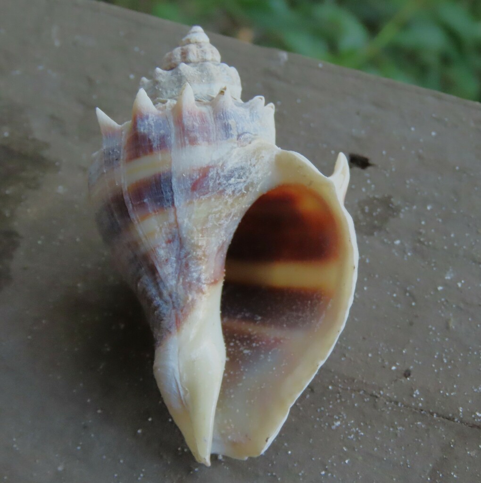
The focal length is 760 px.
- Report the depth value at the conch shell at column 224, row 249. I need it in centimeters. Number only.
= 18.1
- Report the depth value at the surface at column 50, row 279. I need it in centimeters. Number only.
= 21.0
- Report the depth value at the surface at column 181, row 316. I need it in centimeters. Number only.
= 17.3
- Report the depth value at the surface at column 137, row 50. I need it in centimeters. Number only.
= 23.8
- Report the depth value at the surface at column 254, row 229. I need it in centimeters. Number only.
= 20.2
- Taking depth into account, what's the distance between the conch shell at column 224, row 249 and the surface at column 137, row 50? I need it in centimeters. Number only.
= 8.8
